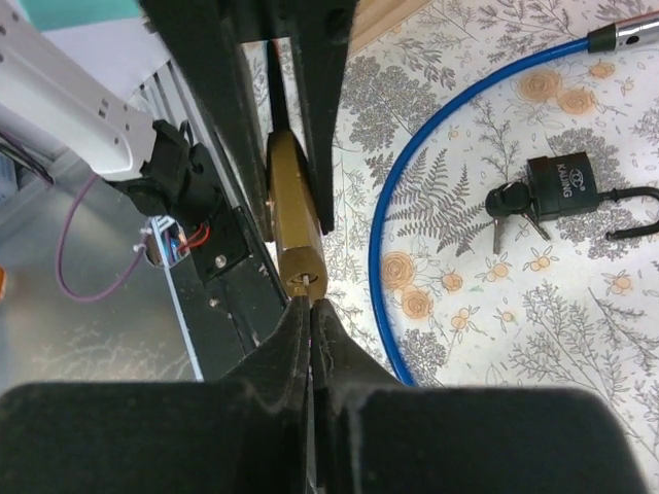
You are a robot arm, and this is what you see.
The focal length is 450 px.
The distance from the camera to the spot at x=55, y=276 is 25.5 inches.
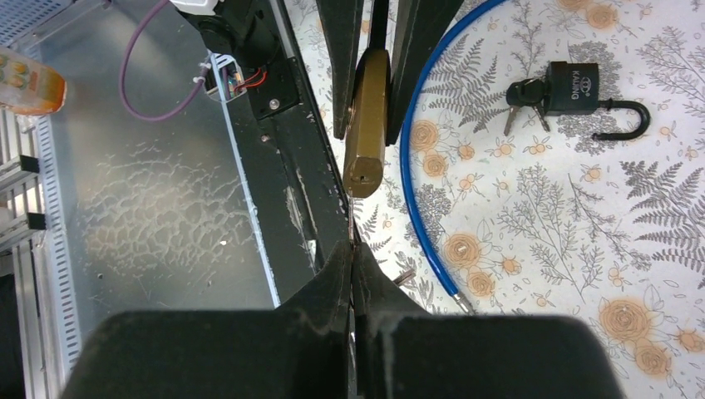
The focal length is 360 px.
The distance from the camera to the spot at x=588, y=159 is 15.3 inches.
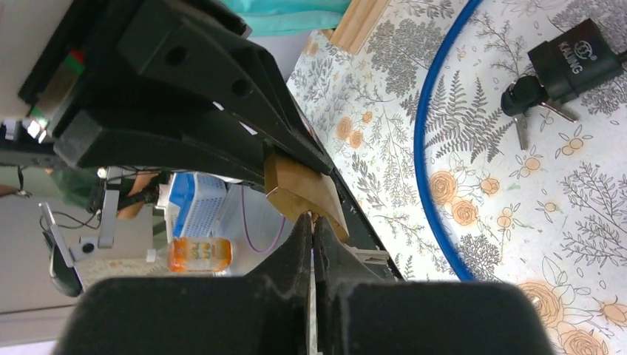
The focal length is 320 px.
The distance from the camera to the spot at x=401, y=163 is 16.9 inches.
